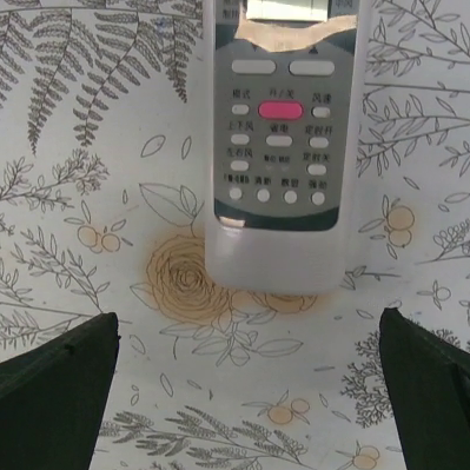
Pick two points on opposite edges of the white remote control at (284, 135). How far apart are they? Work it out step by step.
Physical size ≈ 4.9 cm
Edges: (212, 135), (357, 135)
Size in the image = 357 - 212 = 145 px
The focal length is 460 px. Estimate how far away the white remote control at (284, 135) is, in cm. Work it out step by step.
Depth = focal length · physical size / size in the image = 460 · 4.9 / 145 = 15.5 cm
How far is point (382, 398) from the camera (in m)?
0.208
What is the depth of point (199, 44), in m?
0.165
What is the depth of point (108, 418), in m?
0.232
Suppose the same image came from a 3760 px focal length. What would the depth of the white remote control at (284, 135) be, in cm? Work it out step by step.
Depth = focal length · physical size / size in the image = 3760 · 4.9 / 145 = 127.1 cm
